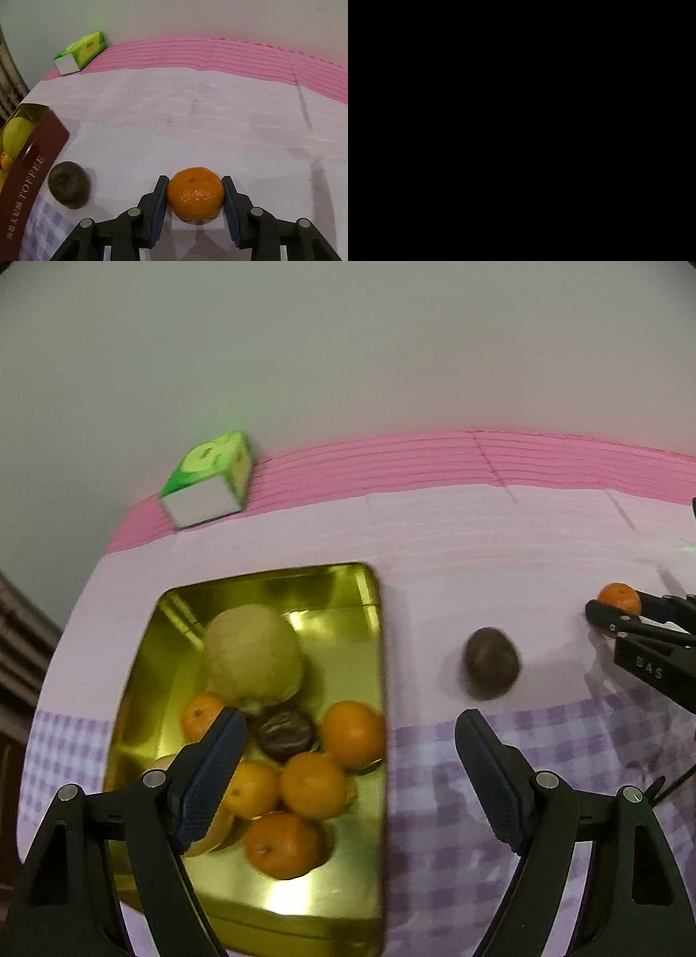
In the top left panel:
> will need to grip the orange tangerine at (195, 196), how wide is it
Use millimetres. Return JSON.
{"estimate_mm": 34}
> Taking depth into account, what's the distance between the dark brown fruit at (67, 186) and the orange tangerine at (195, 196) (millimetres)? Return JSON.
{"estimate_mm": 112}
> How far is the orange tangerine at (195, 196) from where the picture was taken (millimetres)? Return JSON.
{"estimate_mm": 88}
